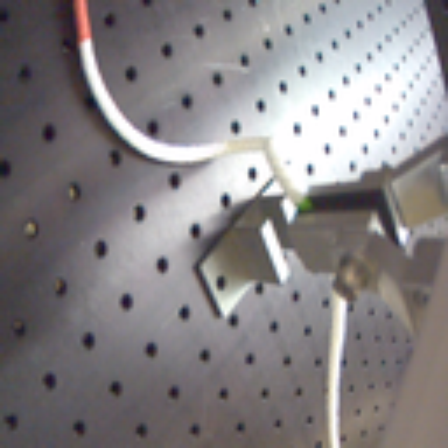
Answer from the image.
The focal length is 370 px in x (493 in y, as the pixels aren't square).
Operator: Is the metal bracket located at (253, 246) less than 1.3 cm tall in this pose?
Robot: no
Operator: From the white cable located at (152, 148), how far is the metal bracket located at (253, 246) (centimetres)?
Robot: 7.1
